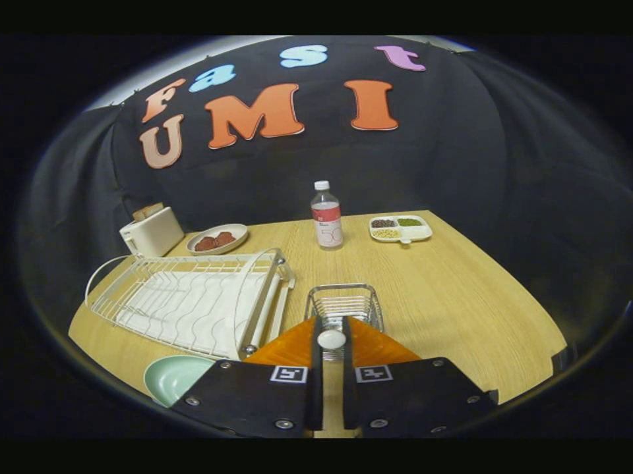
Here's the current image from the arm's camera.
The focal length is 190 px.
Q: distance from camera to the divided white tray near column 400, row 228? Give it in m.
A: 0.486 m
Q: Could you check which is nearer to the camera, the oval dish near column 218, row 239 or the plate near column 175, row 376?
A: the plate
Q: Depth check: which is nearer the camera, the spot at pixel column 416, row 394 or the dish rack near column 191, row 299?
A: the spot at pixel column 416, row 394
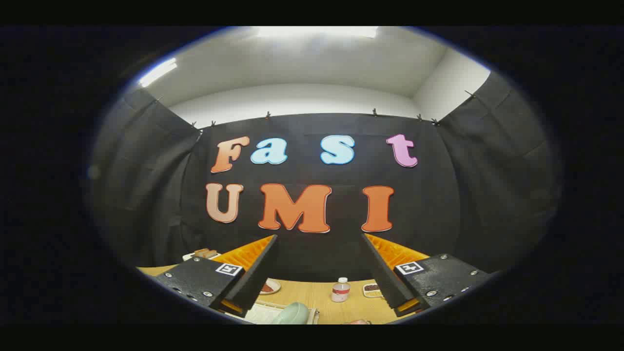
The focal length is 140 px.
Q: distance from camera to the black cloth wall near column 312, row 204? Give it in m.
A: 0.658 m
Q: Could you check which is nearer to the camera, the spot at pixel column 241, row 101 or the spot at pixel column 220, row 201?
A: the spot at pixel column 220, row 201
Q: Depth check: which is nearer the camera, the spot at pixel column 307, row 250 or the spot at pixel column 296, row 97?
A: the spot at pixel column 307, row 250
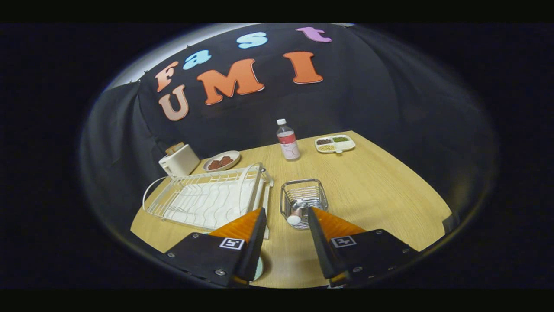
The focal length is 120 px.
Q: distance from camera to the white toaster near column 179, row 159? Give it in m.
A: 0.480 m
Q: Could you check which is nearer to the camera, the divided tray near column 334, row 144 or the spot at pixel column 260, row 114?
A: the divided tray near column 334, row 144
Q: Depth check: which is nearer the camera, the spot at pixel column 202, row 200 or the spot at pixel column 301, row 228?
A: the spot at pixel column 301, row 228
